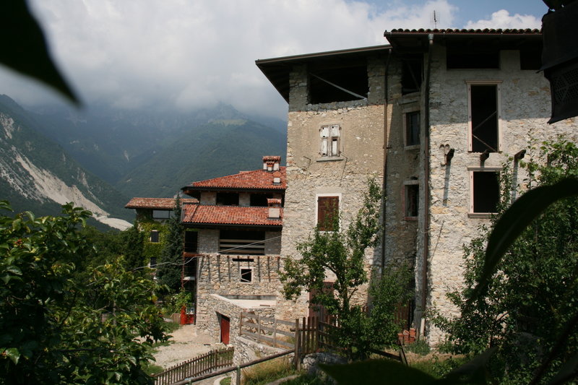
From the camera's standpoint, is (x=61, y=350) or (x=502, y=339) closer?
(x=61, y=350)

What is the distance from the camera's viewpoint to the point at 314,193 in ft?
53.9

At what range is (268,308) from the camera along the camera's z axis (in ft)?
64.4

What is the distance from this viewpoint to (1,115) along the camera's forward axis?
1137 millimetres

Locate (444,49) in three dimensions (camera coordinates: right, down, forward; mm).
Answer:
(4286, -3938, 12875)

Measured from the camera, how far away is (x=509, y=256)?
24.1 ft

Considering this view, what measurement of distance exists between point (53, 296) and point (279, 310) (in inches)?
515

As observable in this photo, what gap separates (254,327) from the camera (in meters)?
18.0

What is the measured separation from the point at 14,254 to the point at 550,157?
301 inches

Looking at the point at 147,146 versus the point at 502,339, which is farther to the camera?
the point at 502,339

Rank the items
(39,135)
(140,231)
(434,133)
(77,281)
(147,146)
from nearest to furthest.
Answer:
(39,135) < (147,146) < (77,281) < (434,133) < (140,231)

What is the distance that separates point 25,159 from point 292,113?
627 inches

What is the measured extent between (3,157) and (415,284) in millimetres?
14027

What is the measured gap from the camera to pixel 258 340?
56.3 feet

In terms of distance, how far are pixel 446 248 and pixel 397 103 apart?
17.9 ft

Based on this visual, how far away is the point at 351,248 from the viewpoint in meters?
13.1

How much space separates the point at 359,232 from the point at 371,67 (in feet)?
21.5

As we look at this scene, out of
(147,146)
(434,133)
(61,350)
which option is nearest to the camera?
(147,146)

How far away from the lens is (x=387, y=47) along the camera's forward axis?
48.7ft

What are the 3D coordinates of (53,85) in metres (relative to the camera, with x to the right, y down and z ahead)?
(-0.13, -0.06, 0.25)

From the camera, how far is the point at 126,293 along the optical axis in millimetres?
6527

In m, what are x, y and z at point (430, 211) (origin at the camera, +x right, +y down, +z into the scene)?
(3.78, 0.50, 12.51)

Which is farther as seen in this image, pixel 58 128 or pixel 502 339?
pixel 502 339
